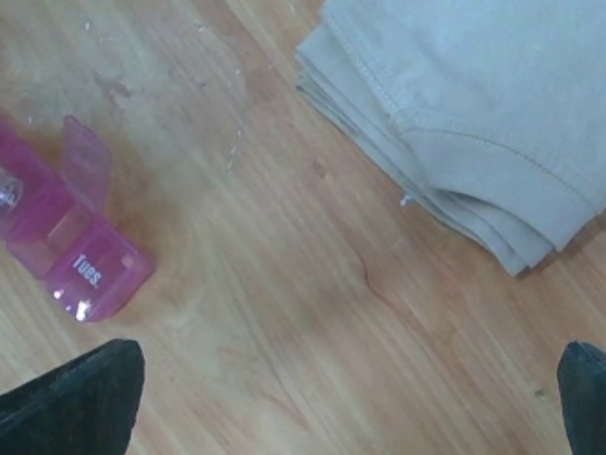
**Question:** Distance of the spot at (455, 142) from the lens?
(a) 16.1 cm
(b) 4.9 cm
(c) 8.8 cm
(d) 29.2 cm
**Answer:** (d) 29.2 cm

**Question:** Is the gap between the camera and the spot at (474, 279) smaller than 10 cm?
(a) Yes
(b) No
**Answer:** (b) No

**Question:** Which is the far one, the spot at (151, 315) or the spot at (492, 161)?
(a) the spot at (492, 161)
(b) the spot at (151, 315)
**Answer:** (b) the spot at (151, 315)

**Question:** Guess how far the spot at (494, 88) is from the lens.
(a) 29.5 cm
(b) 7.1 cm
(c) 18.4 cm
(d) 11.5 cm
**Answer:** (a) 29.5 cm

**Question:** camera to the spot at (435, 292) distance pls
(a) 51.7 cm
(b) 31.4 cm
**Answer:** (b) 31.4 cm

